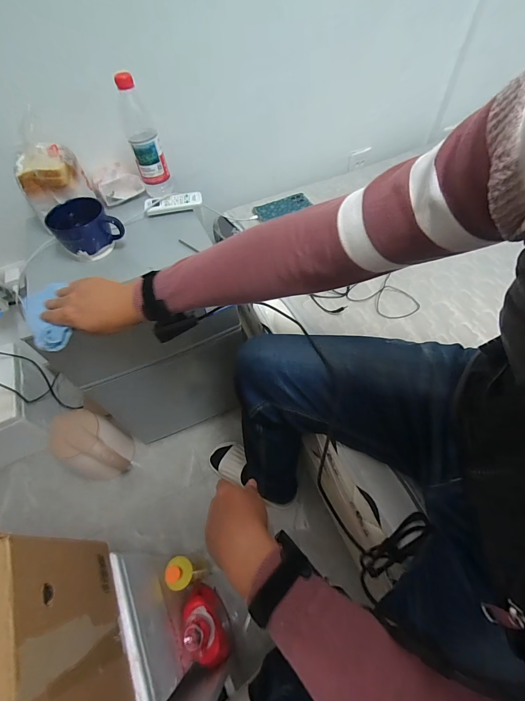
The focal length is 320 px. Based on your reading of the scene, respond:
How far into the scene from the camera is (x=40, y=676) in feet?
1.066

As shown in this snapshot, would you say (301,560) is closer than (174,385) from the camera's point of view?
Yes

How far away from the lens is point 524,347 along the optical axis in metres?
0.282

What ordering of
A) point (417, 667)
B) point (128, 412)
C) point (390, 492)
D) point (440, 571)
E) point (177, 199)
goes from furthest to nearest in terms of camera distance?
point (128, 412) > point (177, 199) > point (390, 492) > point (440, 571) > point (417, 667)

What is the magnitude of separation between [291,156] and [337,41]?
0.362 meters

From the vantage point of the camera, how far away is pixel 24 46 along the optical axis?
481 millimetres

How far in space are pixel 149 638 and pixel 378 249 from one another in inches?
28.27

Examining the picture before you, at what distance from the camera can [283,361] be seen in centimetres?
54.1

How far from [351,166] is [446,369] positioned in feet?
3.100

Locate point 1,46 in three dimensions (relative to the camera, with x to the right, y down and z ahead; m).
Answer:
(-0.419, -0.488, 0.476)

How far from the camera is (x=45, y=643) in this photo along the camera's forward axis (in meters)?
0.348

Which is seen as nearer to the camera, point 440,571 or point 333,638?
point 333,638

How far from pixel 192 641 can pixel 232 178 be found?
1199 mm

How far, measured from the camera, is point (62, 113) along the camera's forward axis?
23.87 inches

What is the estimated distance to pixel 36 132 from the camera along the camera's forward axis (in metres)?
0.630

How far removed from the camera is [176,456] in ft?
3.432

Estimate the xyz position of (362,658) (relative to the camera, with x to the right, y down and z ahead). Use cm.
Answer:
(8.5, 26.2, 29.0)

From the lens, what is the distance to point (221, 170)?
39.09 inches

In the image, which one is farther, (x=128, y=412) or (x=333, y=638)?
(x=128, y=412)

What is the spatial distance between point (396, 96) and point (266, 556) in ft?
4.143

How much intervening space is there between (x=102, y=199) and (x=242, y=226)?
351 millimetres

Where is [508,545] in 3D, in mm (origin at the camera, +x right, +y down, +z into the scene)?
(158, 125, 217)

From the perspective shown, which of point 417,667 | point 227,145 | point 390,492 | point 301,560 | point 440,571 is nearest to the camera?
point 417,667
